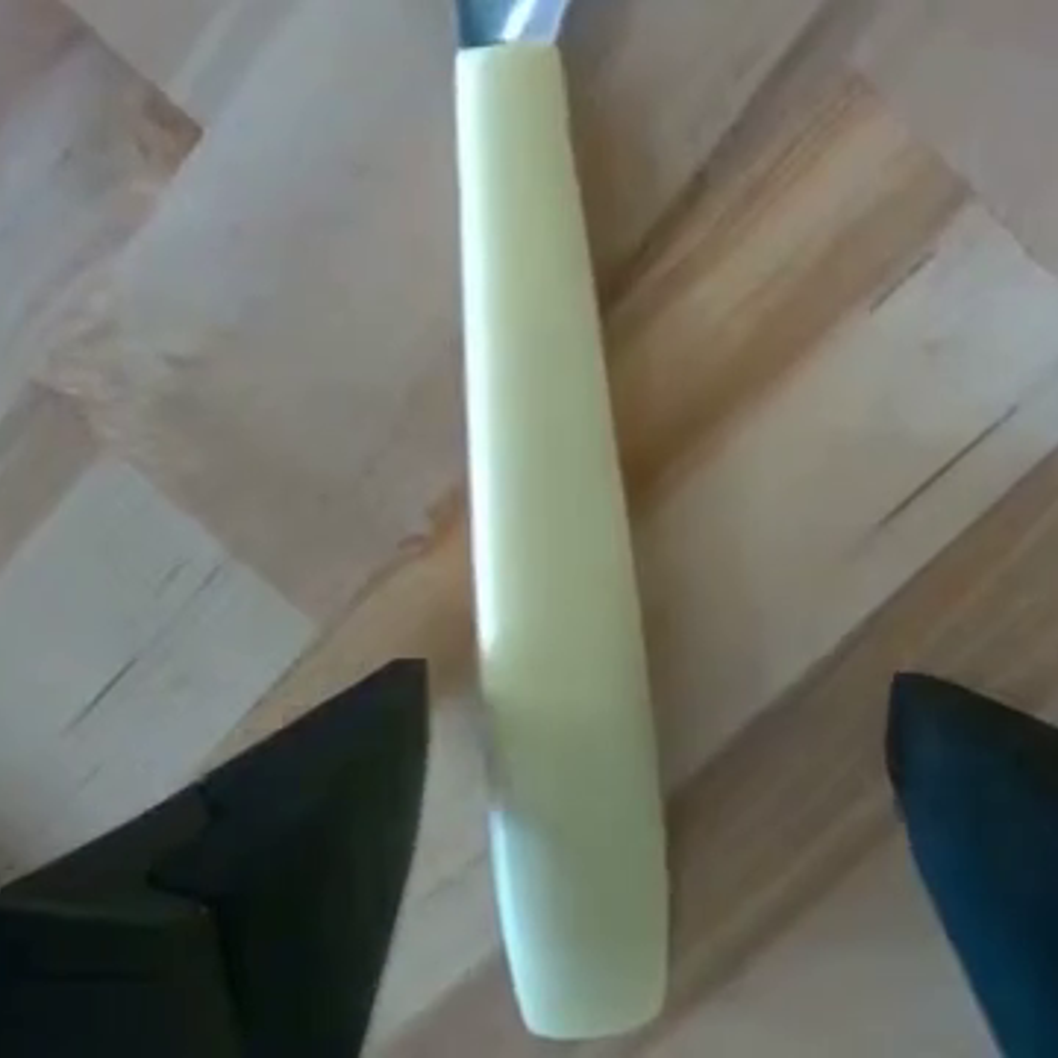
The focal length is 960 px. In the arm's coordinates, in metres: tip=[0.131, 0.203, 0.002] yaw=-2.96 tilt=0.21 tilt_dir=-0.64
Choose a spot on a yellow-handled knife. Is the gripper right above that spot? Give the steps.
Yellow-handled knife: pixel (551, 530)
Going straight down, the gripper lands at: (660, 703)
Error right in the picture ≈ -0.010 m
Error up in the picture ≈ 0.022 m
Picture right, in the arm's axes = (cos(yaw), sin(yaw)) = (cos(-2.96), sin(-2.96)) = (-0.984, -0.181)
Picture up, in the arm's axes = (-sin(yaw), cos(yaw)) = (0.181, -0.984)
Move = error right · picture right + error up · picture up = -0.010 · (-0.984, -0.181) + 0.022 · (0.181, -0.984) = (0.014, -0.020) m
New position = tip + move = (0.131, 0.203) + (0.014, -0.020) = (0.145, 0.183) m
Length of the move = √(0.014² + (-0.020)²) = 0.024 m
Lined up (within 0.02 m)? 0.024 ≥ 0.02, so no
